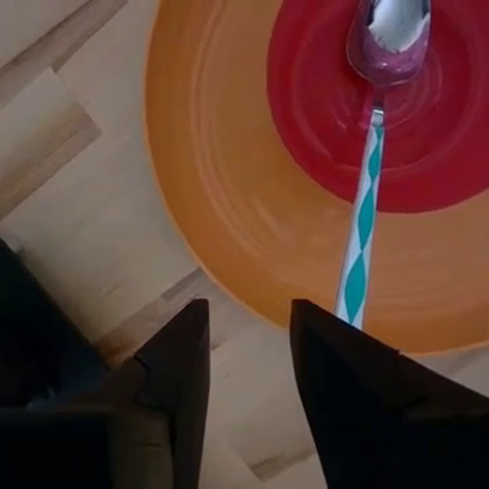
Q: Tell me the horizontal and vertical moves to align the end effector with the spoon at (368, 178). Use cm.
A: About 5.7cm to the right and 1.9cm up.
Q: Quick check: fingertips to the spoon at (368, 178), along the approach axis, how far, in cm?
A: Approx. 9.2cm.
